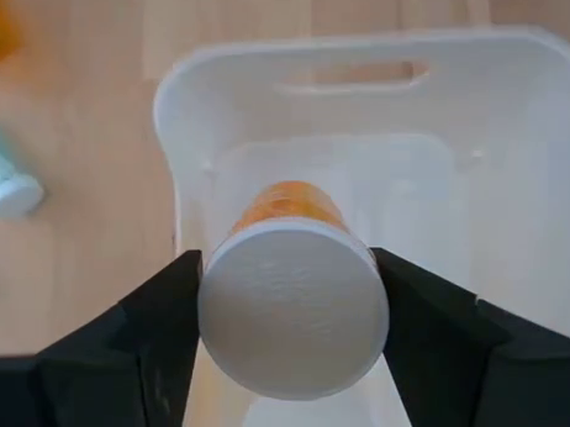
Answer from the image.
Input: I'm wondering whether the white cap at column 294, row 304 is less wide than 3.8 inches.
A) No
B) Yes
Output: B) Yes
